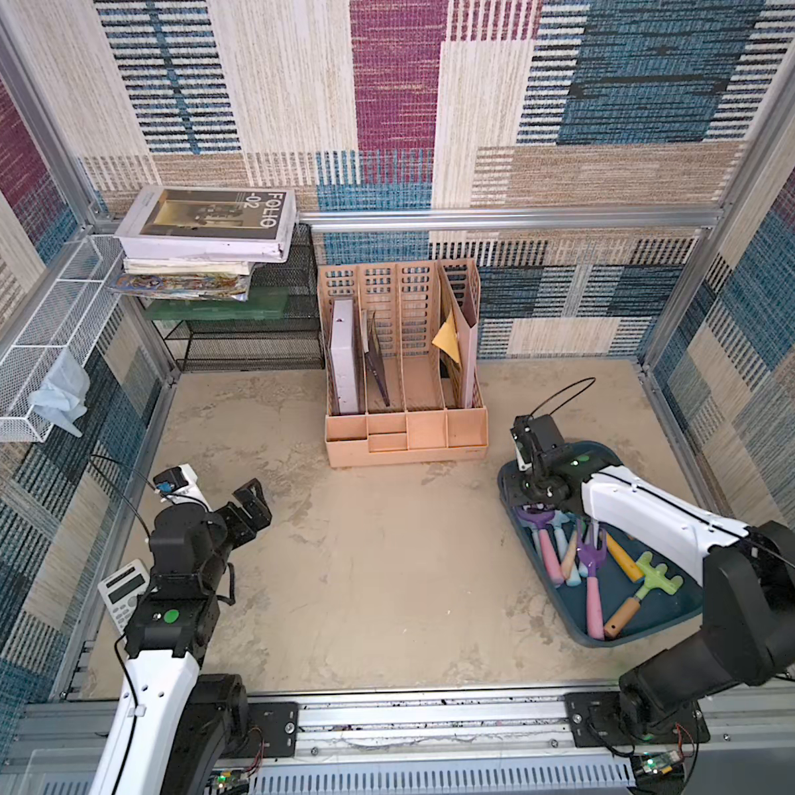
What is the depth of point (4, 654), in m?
0.740
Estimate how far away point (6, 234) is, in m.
0.758
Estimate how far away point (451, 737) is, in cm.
74.8
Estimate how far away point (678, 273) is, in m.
1.092
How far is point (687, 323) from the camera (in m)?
1.126
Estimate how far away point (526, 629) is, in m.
0.848
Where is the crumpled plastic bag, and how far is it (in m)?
(62, 399), 0.673 m
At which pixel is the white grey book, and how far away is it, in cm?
(344, 346), 97.0 cm
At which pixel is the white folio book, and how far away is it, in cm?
(162, 223), 84.9 cm
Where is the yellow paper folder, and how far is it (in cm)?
(446, 341), 91.2 cm
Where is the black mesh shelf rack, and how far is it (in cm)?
(291, 342), 122.8 cm
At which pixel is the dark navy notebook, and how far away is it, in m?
(370, 352), 1.012 m
